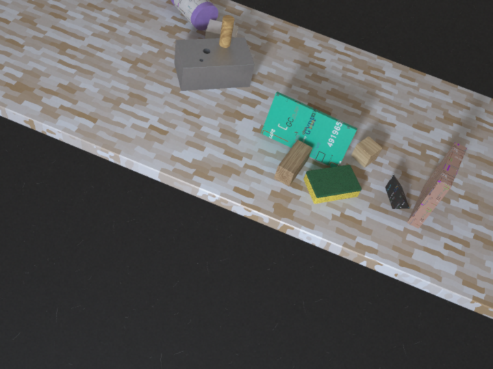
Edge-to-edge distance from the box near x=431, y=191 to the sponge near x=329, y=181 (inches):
4.0 inches
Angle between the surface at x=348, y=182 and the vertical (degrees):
90 deg
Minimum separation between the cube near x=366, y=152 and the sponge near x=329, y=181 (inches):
1.6 inches
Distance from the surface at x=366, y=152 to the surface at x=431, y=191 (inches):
6.5 inches
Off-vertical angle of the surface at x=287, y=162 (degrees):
90 deg
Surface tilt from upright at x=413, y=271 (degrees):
89 deg
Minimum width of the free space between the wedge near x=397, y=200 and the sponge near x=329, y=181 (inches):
2.4 inches
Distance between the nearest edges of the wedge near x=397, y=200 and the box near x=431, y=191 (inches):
0.2 inches
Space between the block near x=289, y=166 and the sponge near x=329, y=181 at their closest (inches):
0.5 inches
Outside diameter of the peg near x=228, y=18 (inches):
0.9 inches
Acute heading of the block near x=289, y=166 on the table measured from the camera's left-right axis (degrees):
59 deg
